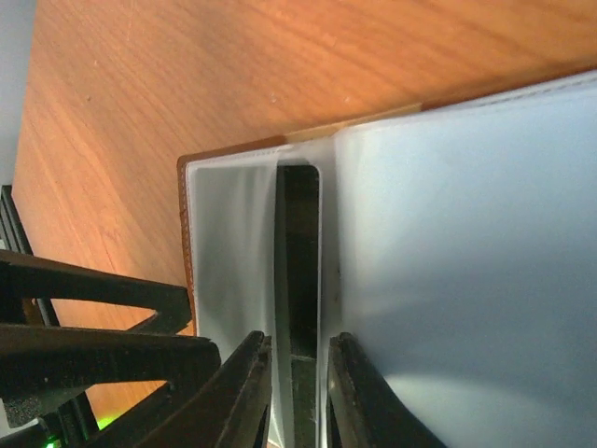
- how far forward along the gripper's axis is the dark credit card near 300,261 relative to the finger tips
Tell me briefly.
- Roughly 1.6 cm.
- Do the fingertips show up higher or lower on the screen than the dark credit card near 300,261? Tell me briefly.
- The fingertips are lower in the image.
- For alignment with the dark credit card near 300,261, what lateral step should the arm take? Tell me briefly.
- Looks like 0.1 cm left.
